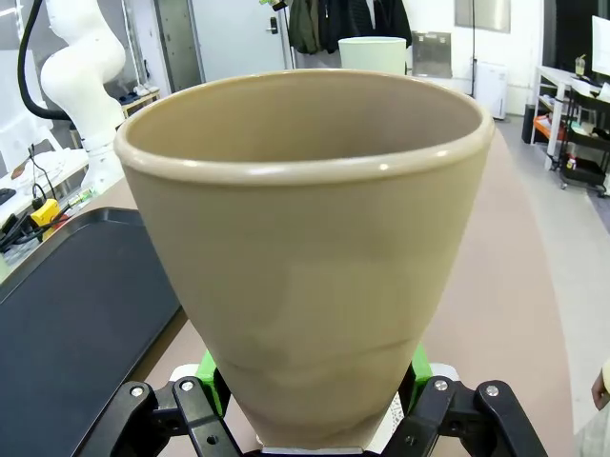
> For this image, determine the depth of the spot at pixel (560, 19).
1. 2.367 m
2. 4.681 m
1.
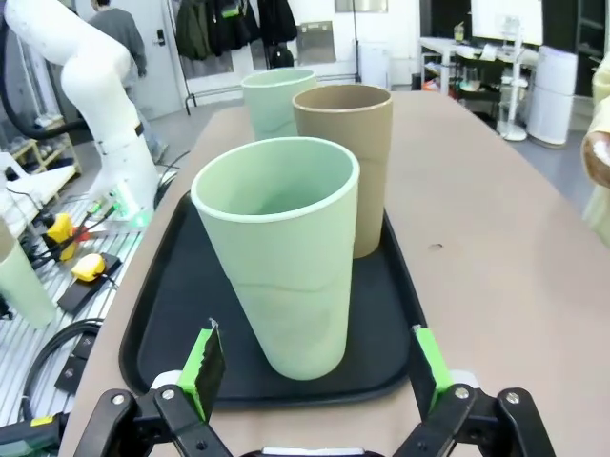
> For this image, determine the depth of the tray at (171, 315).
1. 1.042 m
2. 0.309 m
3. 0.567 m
2.
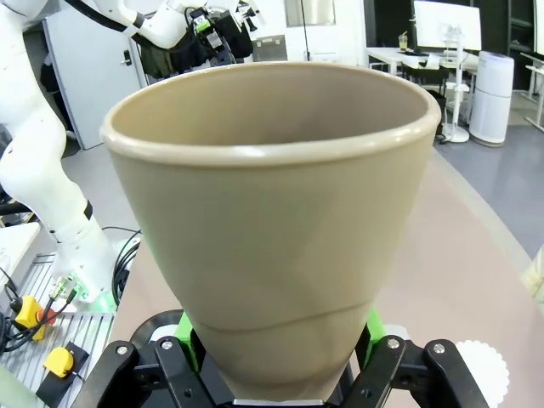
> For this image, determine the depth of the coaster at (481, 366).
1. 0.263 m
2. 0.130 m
1.
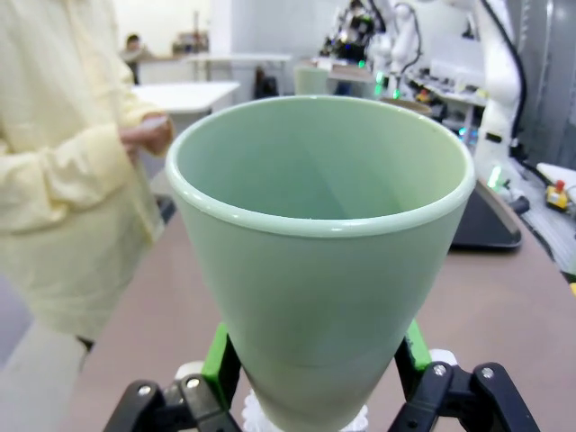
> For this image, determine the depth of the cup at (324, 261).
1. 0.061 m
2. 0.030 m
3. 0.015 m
1.
